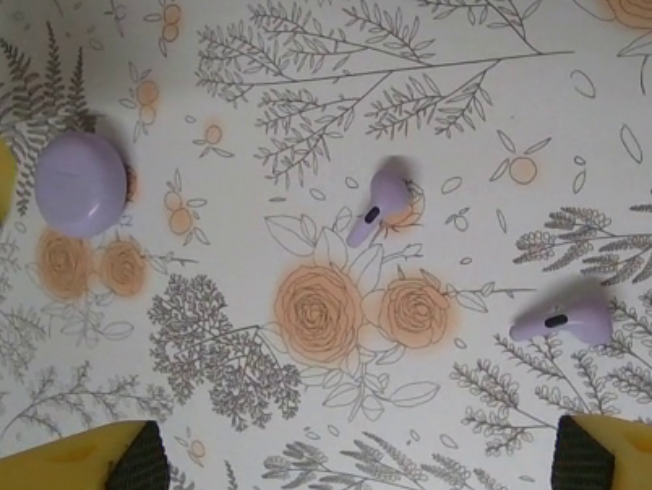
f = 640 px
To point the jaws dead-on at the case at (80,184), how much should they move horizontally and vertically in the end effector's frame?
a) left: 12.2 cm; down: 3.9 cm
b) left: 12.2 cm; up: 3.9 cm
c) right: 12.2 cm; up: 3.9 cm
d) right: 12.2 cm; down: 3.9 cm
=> a
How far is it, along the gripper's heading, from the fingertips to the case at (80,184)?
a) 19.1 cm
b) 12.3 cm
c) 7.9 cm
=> a
